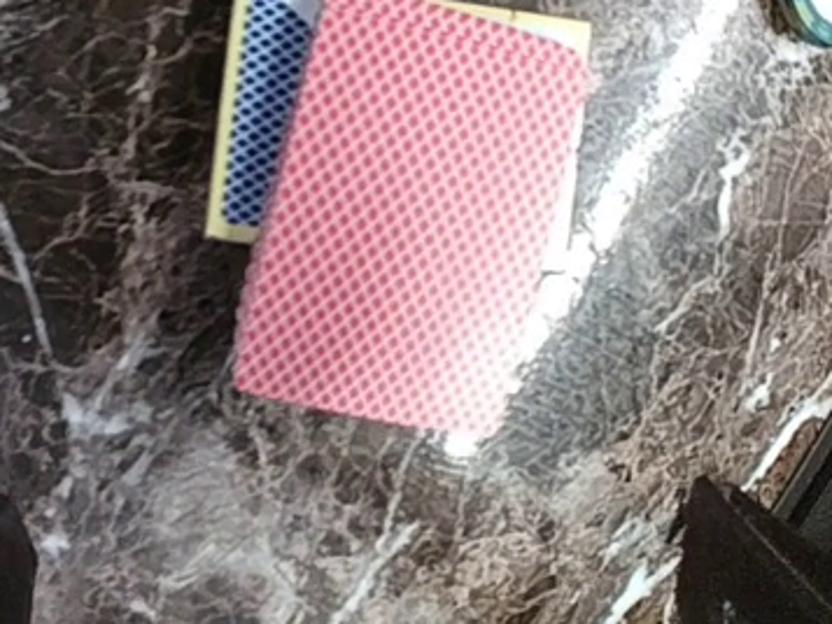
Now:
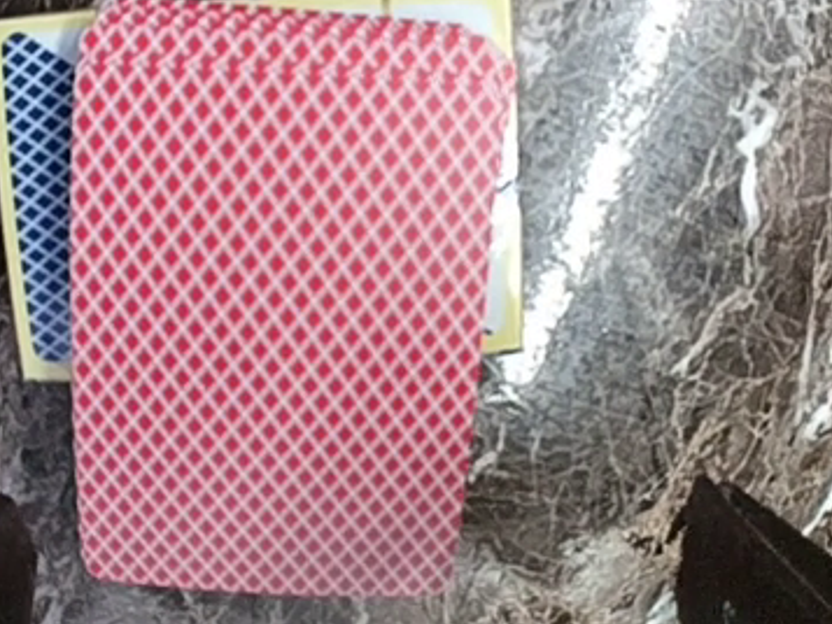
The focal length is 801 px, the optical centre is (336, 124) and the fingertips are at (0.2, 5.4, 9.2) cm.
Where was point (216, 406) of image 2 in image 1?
[367, 258]
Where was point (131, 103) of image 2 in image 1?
[356, 42]
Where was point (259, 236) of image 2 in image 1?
[421, 145]
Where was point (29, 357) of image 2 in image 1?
[215, 218]
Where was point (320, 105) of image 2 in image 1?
[474, 69]
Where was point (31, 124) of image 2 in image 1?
[260, 50]
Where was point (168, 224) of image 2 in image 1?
[365, 125]
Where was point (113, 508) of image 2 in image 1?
[271, 330]
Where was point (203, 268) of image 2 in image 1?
[381, 159]
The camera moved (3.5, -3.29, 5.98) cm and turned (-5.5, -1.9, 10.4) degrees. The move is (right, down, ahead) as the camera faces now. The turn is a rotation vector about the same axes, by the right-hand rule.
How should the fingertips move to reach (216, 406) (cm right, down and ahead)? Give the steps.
Same point in image 1: (367, 258)
Lens distortion: small
Without the rotation = (367, 258) rotated by (5.5, 1.9, -10.4) degrees = (410, 171)
Parallax in y = 171 - 406 = -235 px
Pixels from centre = 171 - 124 = 47 px
Depth = (focal length · move down - pixels from centre · move ahead) / parallax = (801 · (-3.29) - 47 · 5.98) / (-235) = (-2635.29 - 281.06) / (-235) = -2916.35 / (-235) = 12.4 cm
Right of the camera ≈ -1.9 cm
Down from the camera ≈ 4.6 cm
Offset = (right, down, depth) - fingertips = (-1.9, 4.6, 12.4) - (0.2, 5.4, 9.2) = (-2.1, -0.8, 3.2) cm
Between the fingers? no
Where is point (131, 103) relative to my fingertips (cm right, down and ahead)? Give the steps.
Same point in image 1: (356, 42)
Lens distortion: small
Without the rotation = (356, 42) rotated by (5.5, 1.9, -10.4) degrees = (361, -41)
Parallax in x = 361 - 131 = 230 px
Pixels from centre = 361 - 336 = 25 px
Depth = (focal length · move right - pixels from centre · move ahead) / parallax = (801 · 3.5 - 25 · 5.98) / 230 = (2803.5 - 149.5) / 230 = 2654 / 230 = 11.5 cm
Right of the camera = (x - centre x) · depth / focal length = (131 - 336) · 11.5 / 801 = -2.9 cm
Down from the camera = (y - centre y) · depth / focal length = (103 - 124) · 11.5 / 801 = -0.3 cm
Offset = (right, down, depth) - fingertips = (-2.9, -0.3, 11.5) - (0.2, 5.4, 9.2) = (-3.1, -5.7, 2.3) cm
Between the fingers? no
